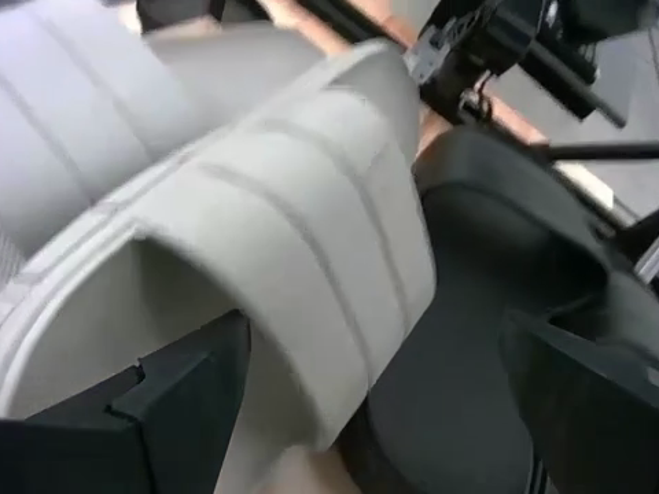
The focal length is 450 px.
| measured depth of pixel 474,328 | 24 cm |
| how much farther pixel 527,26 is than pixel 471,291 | 30 cm |
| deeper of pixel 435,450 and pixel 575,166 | pixel 575,166 |
